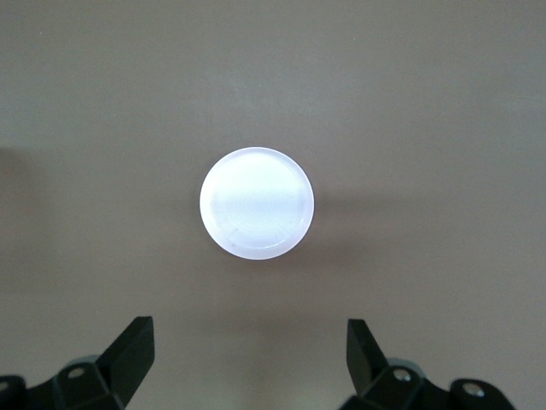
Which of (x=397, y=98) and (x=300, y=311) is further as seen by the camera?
(x=300, y=311)

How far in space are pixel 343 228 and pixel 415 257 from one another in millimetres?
134

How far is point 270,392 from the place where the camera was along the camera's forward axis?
610mm

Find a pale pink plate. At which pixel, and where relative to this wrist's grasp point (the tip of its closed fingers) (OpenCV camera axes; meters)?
[257,202], offset (-0.019, -0.065, 0.380)

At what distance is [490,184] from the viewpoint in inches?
21.11

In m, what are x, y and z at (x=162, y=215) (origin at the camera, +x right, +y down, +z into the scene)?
(-0.190, 0.016, 0.558)

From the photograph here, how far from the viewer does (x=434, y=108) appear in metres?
0.52

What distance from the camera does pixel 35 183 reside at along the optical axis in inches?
21.74

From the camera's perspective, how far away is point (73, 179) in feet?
1.80

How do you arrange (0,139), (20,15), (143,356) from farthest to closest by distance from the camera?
(0,139) > (20,15) > (143,356)

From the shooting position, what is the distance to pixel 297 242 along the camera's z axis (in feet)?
1.77

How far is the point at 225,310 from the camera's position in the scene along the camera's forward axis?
23.03 inches

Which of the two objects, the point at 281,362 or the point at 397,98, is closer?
the point at 397,98

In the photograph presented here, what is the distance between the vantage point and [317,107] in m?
0.52

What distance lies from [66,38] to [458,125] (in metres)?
0.63

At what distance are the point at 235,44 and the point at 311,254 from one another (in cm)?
35.8

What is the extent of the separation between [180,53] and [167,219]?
10.48 inches

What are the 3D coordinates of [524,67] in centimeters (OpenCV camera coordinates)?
(38.4, -21.3, 50.4)
